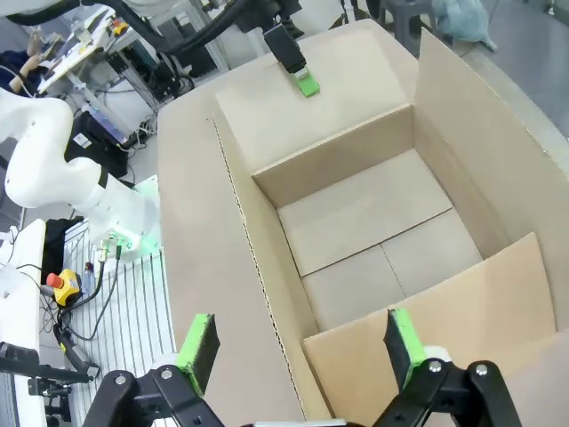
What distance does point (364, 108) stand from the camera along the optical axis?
16.84 inches

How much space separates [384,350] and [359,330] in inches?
1.17

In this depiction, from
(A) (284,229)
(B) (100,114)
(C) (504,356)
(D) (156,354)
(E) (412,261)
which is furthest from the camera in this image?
(B) (100,114)

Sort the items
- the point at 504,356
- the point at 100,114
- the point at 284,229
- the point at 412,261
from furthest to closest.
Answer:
the point at 100,114 > the point at 284,229 > the point at 412,261 > the point at 504,356

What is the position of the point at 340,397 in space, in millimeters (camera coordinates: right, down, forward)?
(50, 159, 258)

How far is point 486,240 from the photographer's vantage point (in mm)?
365

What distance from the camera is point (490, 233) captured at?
1.141 feet

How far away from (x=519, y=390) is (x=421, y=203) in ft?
1.04

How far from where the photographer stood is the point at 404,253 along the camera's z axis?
434 millimetres

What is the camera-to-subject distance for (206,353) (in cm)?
11.6

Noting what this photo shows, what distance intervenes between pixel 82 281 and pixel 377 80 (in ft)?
2.69

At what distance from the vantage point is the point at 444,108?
34.8 cm

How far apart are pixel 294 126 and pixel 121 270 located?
566 millimetres

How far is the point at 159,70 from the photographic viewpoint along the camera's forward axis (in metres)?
1.97

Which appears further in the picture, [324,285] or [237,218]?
[237,218]

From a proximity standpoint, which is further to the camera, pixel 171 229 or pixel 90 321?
pixel 90 321

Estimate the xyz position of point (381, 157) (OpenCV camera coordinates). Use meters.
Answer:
(0.156, -0.105, 0.498)

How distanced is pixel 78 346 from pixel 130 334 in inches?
6.87

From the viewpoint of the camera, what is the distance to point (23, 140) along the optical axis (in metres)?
0.44

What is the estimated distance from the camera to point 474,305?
0.816ft

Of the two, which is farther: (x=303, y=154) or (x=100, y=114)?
(x=100, y=114)

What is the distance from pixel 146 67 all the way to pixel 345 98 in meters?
2.03

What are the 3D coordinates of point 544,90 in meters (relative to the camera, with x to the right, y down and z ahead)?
(1.699, -0.860, 1.474)
